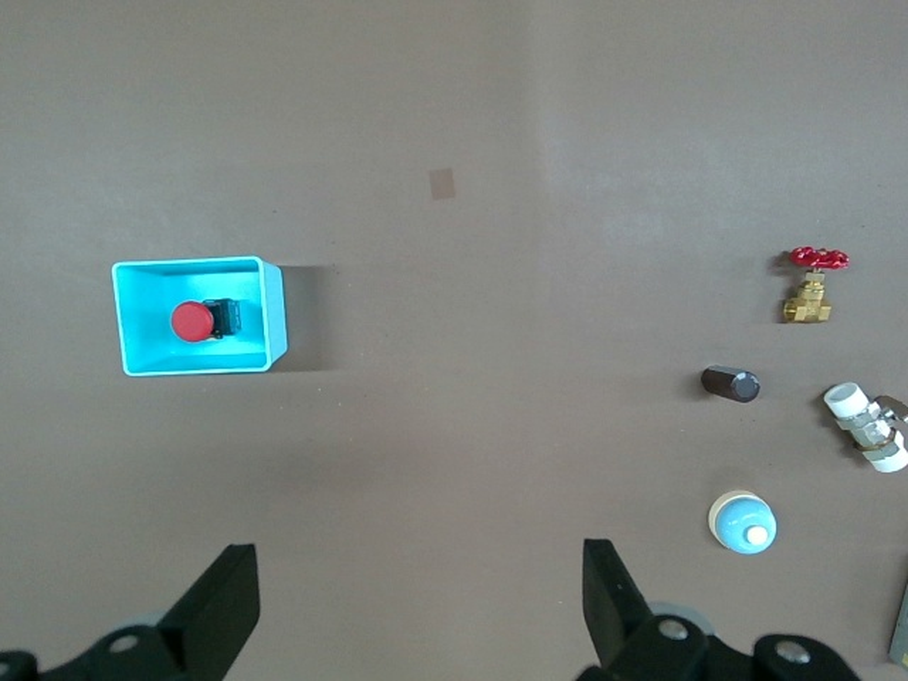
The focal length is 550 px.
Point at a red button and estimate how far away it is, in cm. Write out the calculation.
Pixel: (190, 319)
Endpoints: (172, 321), (213, 321)
Span in pixels = 213 - 172 = 41 px
Real span: about 3.8 cm
Distance = focal length * real span / span in pixels = 550 * 3.8 / 41 = 51.0 cm
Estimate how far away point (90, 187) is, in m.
0.570
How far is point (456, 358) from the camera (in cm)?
58.5
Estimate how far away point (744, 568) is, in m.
0.607
